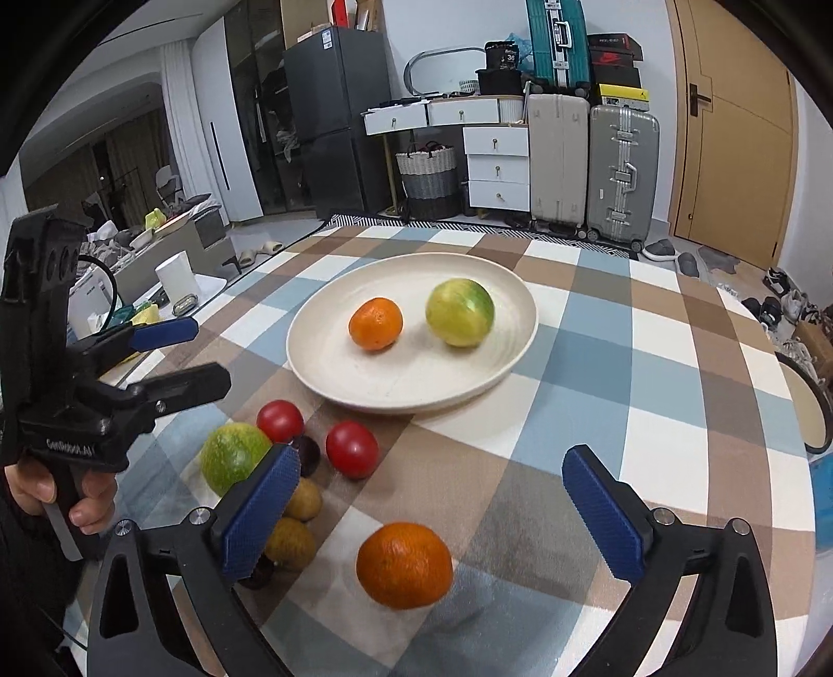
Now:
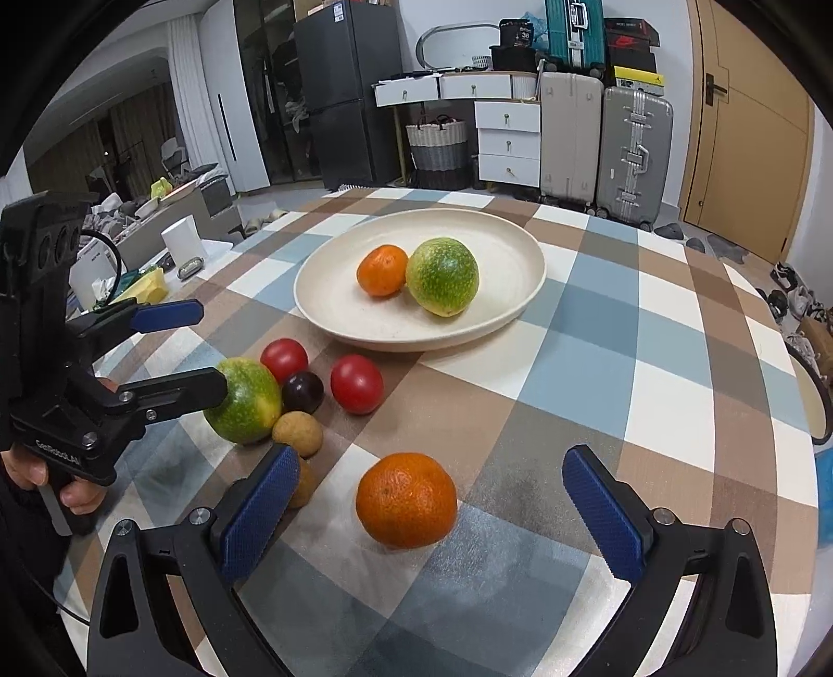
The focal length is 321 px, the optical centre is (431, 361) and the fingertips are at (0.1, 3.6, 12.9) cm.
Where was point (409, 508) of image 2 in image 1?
[407, 577]
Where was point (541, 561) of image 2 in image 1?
[535, 612]
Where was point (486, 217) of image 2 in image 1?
[476, 261]
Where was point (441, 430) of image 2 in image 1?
[436, 492]
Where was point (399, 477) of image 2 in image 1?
[396, 549]
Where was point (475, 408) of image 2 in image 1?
[469, 469]
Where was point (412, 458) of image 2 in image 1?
[407, 529]
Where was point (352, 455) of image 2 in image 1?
[351, 519]
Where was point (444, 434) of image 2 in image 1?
[439, 496]
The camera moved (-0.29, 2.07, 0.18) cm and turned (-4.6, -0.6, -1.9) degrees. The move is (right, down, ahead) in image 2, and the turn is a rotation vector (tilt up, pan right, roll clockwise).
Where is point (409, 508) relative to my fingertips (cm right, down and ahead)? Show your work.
Same point in image 1: (407, 577)
Lens distortion: too large to triangulate
Depth by eye: about 10.4 cm
Right of the camera: about -0.8 cm
Down from the camera: about 5.1 cm
From the fingertips = (right, down, depth) - fingertips = (-0.8, 5.1, 10.4) - (0.1, 3.6, 12.9) = (-0.9, 1.5, -2.5) cm
Would closing now pinch that exact spot? maybe
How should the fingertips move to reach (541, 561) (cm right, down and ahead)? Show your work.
Same point in image 1: (535, 612)
Lens distortion: too large to triangulate
Depth by eye: about 11.2 cm
Right of the camera: about 4.7 cm
Down from the camera: about 8.6 cm
From the fingertips = (right, down, depth) - fingertips = (4.7, 8.6, 11.2) - (0.1, 3.6, 12.9) = (4.6, 5.0, -1.7) cm
Would closing now pinch that exact spot? no
